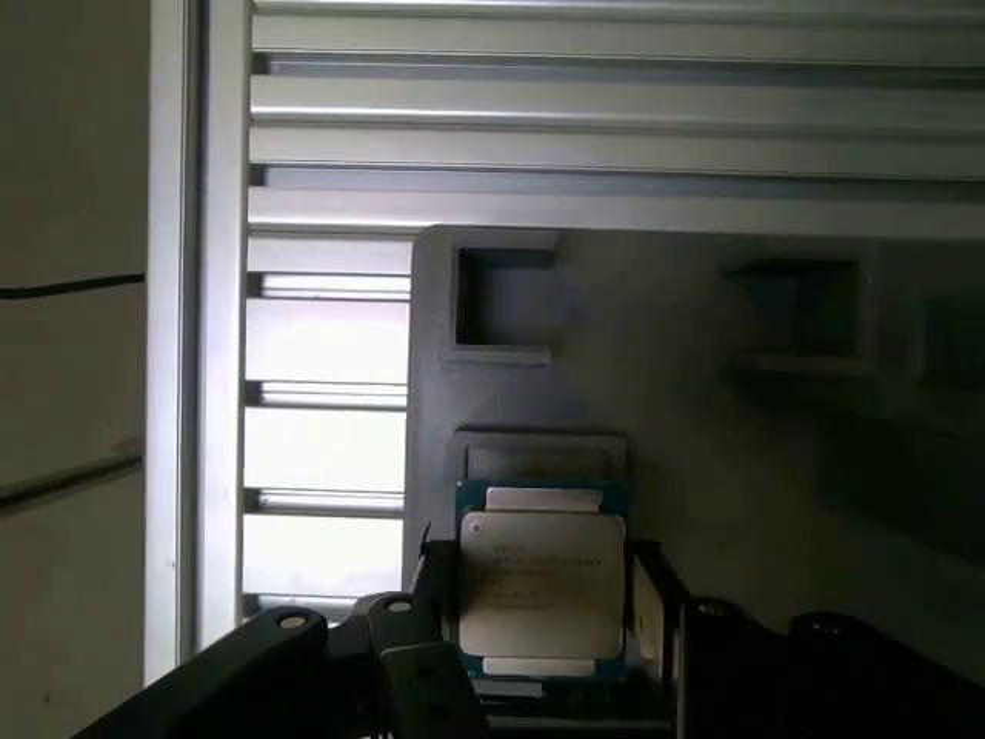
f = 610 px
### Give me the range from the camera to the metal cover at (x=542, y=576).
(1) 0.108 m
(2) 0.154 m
(2) 0.154 m

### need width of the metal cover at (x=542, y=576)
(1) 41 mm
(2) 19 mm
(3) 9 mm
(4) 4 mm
(1) 41 mm

